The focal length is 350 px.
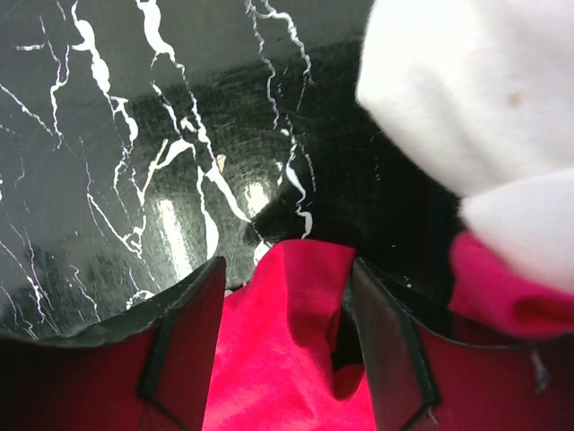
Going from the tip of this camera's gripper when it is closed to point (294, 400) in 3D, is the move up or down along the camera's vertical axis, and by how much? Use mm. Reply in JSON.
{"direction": "down", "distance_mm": 66}

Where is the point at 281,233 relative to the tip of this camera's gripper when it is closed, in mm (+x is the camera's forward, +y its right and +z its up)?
(7, -2, 13)

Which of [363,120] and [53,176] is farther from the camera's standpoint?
[53,176]

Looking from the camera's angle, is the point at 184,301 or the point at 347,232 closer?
the point at 184,301

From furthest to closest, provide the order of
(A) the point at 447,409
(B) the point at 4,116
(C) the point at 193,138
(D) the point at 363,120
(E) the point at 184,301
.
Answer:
(B) the point at 4,116, (C) the point at 193,138, (D) the point at 363,120, (E) the point at 184,301, (A) the point at 447,409

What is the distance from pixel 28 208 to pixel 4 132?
42 millimetres

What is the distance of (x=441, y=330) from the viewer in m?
0.075

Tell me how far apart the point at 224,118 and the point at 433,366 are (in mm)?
119

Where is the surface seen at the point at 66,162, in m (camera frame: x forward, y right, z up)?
(0.176, -0.113, 0.028)

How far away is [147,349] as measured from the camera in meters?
0.070

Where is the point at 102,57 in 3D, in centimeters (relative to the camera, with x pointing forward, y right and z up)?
(15.1, -8.1, 7.0)

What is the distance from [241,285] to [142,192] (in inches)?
2.60

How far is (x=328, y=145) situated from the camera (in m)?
0.137

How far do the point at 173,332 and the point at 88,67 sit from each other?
133mm

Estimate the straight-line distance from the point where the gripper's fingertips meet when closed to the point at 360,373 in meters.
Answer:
0.059

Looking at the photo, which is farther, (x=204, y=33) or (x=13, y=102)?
(x=13, y=102)

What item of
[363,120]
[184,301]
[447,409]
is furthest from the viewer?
[363,120]

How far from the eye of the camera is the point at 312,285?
0.140 metres

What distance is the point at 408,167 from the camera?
132mm

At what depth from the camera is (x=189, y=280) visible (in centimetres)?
11.6

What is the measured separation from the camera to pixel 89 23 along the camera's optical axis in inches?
5.78

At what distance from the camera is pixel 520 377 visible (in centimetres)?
4.5

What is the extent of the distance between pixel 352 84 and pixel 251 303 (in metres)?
0.101

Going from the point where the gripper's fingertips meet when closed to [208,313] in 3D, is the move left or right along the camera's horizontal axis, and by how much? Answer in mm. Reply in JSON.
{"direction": "left", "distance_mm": 26}

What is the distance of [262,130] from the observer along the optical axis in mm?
143

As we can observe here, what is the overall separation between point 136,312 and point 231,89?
0.304 ft

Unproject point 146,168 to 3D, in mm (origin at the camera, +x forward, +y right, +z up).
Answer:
(164, -67, 24)
